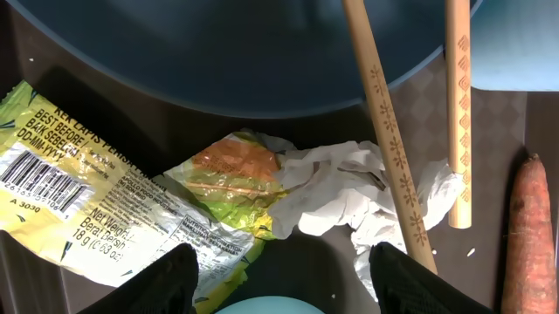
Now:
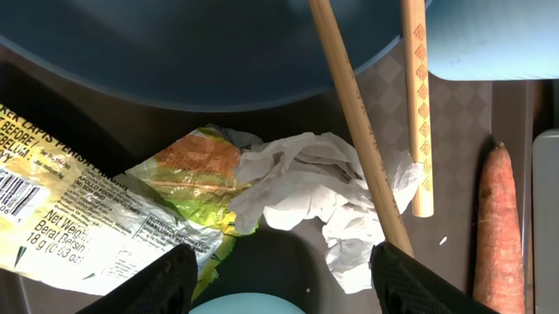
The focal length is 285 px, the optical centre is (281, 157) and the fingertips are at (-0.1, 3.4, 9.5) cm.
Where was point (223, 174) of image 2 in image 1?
[256, 178]
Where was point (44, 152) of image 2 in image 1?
[92, 152]
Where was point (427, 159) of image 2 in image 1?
[467, 170]
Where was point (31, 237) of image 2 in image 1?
[77, 233]
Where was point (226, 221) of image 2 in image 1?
[258, 224]
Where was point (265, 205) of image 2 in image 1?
[303, 211]
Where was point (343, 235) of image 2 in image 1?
[373, 242]
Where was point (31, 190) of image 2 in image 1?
[78, 188]
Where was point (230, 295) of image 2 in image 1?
[258, 297]
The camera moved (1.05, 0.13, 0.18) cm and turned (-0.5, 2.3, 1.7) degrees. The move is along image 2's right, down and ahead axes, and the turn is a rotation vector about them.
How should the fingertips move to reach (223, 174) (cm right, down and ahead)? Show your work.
In image 1: (256, 178)
Lens distortion: small
With the camera's turn undone = (256, 178) rotated by (0.5, -2.3, -1.7) degrees = (245, 176)
Disparity in x = 245 − 223 = 22 px
Pixels from centre = 245 − 281 = -36 px
Depth = (focal length × move right − pixels from centre × move ahead) / disparity = (285 × 1.05 − (-36) × 0.18) / 22 = (299.25 − (-6.48)) / 22 = 305.73 / 22 = 13.9 cm
Right of the camera = (x − centre x) × depth / focal length = (223 − 281) × 13.9 / 285 = -2.8 cm
Down from the camera = (y − centre y) × depth / focal length = (174 − 157) × 13.9 / 285 = 0.8 cm
From the fingertips = (right, down, depth) − fingertips = (-2.8, 0.8, 13.9) − (-0.1, 3.4, 9.5) = (-2.7, -2.6, 4.4) cm
Between the fingers? no
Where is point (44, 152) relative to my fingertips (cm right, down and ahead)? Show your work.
In image 1: (92, 152)
Lens distortion: small
With the camera's turn undone = (92, 152) rotated by (0.5, -2.3, -1.7) degrees = (75, 155)
Disparity in x = 75 − 44 = 31 px
Pixels from centre = 75 − 281 = -206 px
Depth = (focal length × move right − pixels from centre × move ahead) / disparity = (285 × 1.05 − (-206) × 0.18) / 31 = (299.25 − (-37.08)) / 31 = 336.33 / 31 = 10.8 cm
Right of the camera = (x − centre x) × depth / focal length = (44 − 281) × 10.8 / 285 = -9.0 cm
Down from the camera = (y − centre y) × depth / focal length = (152 − 157) × 10.8 / 285 = -0.2 cm
From the fingertips = (right, down, depth) − fingertips = (-9.0, -0.2, 10.8) − (-0.1, 3.4, 9.5) = (-8.9, -3.6, 1.3) cm
Between the fingers? no
